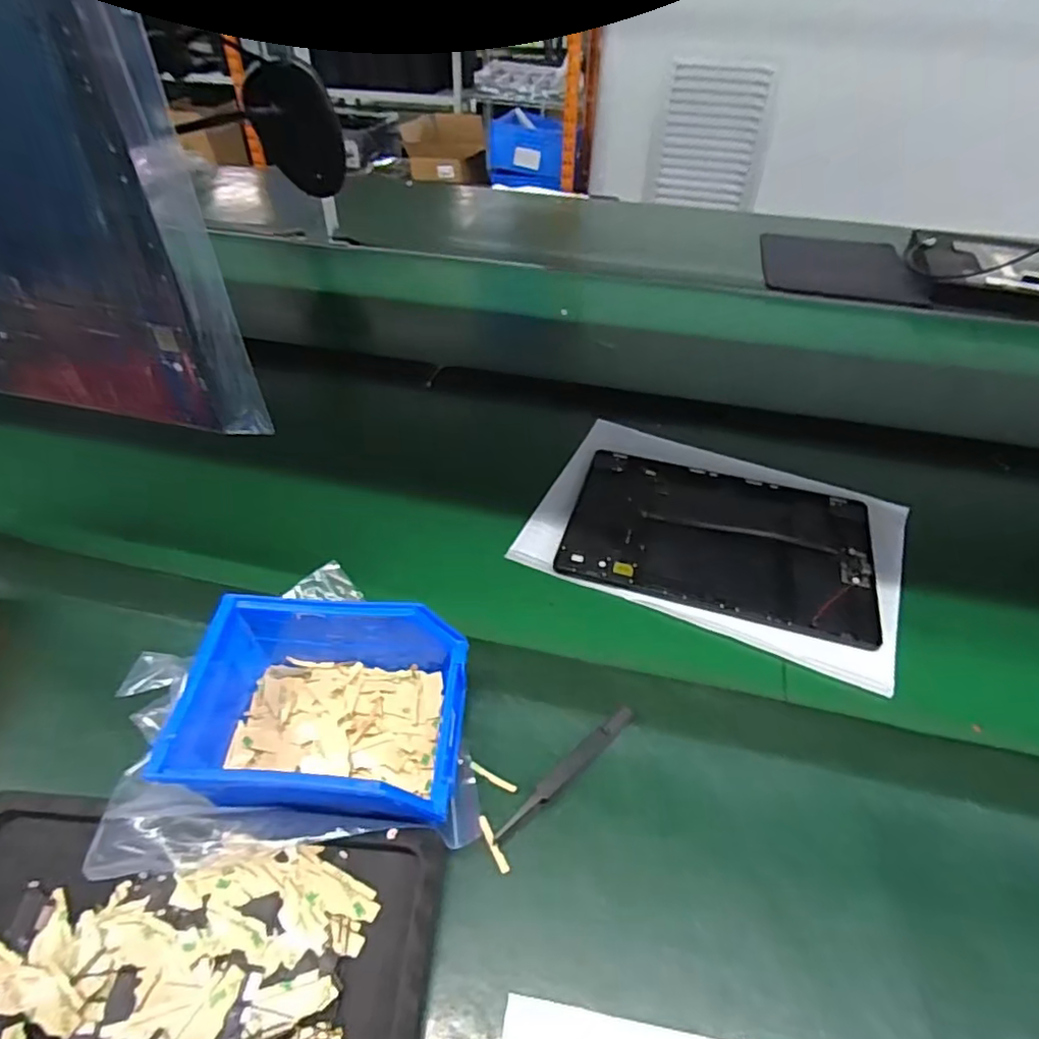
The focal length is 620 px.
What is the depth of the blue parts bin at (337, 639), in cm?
36.0
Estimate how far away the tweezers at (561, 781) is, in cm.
36.5
